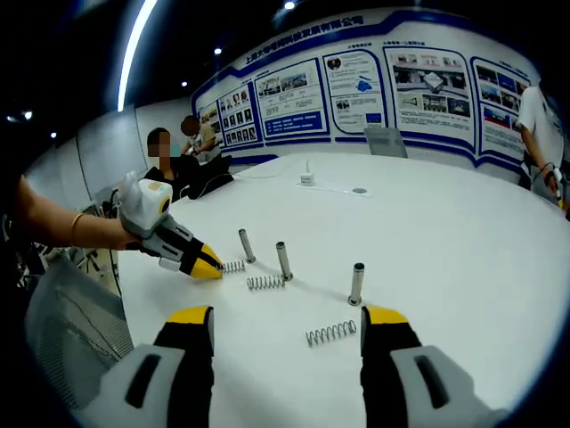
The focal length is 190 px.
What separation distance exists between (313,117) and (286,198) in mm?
2137

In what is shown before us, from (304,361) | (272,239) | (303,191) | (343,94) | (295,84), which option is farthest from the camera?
(295,84)

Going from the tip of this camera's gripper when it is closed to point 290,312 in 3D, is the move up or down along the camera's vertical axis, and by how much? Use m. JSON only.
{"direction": "down", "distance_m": 0.048}

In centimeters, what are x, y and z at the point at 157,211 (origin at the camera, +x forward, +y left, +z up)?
(20.3, 17.3, 1.2)

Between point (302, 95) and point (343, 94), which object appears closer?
point (343, 94)

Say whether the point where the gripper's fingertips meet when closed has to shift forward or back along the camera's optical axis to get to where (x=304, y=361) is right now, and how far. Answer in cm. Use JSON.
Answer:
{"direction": "forward", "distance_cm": 2.0}

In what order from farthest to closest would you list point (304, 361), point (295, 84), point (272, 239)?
point (295, 84) > point (272, 239) > point (304, 361)

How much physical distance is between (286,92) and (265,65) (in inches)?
25.03

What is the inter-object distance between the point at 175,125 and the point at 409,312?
5.266m

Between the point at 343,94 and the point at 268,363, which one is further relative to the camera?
the point at 343,94

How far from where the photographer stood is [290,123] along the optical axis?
8.050 ft

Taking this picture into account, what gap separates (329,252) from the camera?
0.957 ft

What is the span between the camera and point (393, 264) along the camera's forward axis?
0.239 meters

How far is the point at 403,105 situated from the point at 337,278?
2105mm

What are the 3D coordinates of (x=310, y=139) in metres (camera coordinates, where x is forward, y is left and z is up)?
(2.415, -0.304, 1.121)

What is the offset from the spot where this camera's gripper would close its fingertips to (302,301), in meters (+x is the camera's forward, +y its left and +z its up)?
(0.090, -0.013, -0.039)

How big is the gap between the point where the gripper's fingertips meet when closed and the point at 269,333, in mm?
89

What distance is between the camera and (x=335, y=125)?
6.821 feet

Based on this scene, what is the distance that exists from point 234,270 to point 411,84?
2229 millimetres

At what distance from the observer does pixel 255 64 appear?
2190mm

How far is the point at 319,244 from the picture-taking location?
12.42 inches

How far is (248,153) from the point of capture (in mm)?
3334

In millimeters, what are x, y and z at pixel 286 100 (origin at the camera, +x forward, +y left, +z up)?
(2282, 29, 1716)

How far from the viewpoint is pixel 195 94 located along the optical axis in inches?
135.28

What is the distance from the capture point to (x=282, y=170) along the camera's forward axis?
2.734 feet

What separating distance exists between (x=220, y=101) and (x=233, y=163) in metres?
1.411

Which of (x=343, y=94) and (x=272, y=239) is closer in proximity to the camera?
(x=272, y=239)
